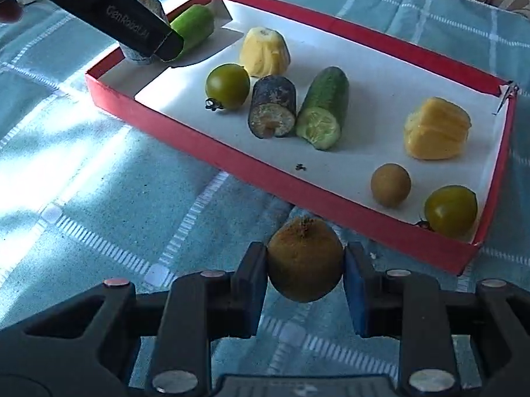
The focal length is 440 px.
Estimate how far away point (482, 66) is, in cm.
43.5
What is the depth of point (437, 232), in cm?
24.2
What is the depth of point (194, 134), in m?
0.28
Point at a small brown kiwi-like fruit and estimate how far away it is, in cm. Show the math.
Position in the image: (304, 259)
Edge pixels: (274, 288), (334, 232)
Apparent size = √((334 − 274)² + (288 − 232)²) = 82 px
True size ≈ 2.6 cm
Depth = focal length × true size / apparent size = 440 × 2.6 / 82 = 14.0 cm
